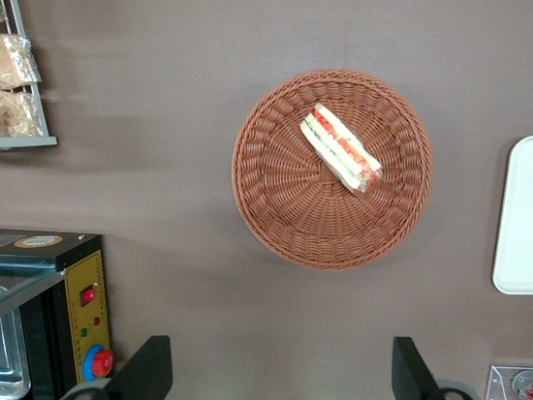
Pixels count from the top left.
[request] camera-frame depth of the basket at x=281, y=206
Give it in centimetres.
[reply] 60.4 centimetres, roughly.
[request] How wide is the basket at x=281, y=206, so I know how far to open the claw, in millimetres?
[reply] roughly 292 millimetres
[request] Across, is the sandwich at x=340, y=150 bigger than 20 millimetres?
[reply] Yes
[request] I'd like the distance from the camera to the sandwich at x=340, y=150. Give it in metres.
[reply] The depth is 0.498 metres.
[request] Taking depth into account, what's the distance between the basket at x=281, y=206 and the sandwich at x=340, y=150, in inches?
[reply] Best guess: 6.1 inches.
